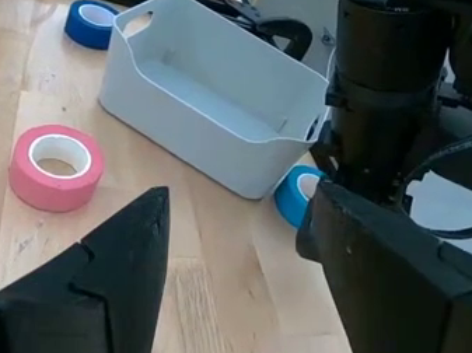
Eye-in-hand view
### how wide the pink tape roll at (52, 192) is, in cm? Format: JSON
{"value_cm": 5.8}

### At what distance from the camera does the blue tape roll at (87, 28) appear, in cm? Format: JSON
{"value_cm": 46.6}

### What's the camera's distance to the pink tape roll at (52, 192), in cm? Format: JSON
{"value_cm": 29.8}

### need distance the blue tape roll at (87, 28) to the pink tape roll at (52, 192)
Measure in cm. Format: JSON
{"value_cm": 22.3}

